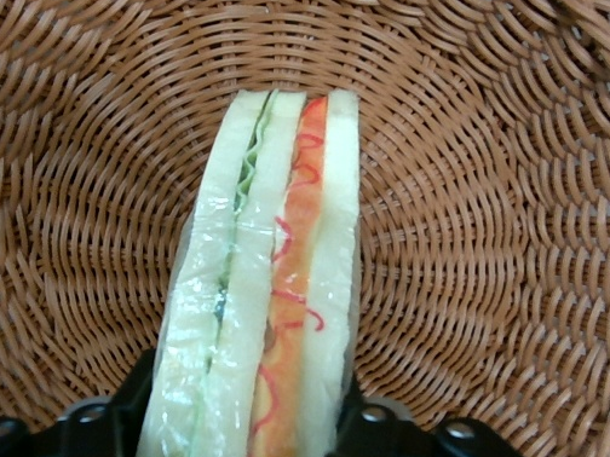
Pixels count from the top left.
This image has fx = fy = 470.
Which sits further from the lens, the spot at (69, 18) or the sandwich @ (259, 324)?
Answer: spot at (69, 18)
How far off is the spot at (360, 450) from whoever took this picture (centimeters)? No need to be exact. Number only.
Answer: 10
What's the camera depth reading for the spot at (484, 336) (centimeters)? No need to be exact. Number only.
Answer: 21
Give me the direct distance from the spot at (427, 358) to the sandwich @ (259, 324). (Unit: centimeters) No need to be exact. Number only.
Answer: 12
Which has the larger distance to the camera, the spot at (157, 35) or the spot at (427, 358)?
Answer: spot at (427, 358)
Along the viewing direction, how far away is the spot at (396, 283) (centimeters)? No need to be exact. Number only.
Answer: 21
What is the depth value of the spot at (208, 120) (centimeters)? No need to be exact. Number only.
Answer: 20
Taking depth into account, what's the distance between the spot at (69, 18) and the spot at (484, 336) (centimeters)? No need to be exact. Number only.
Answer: 21
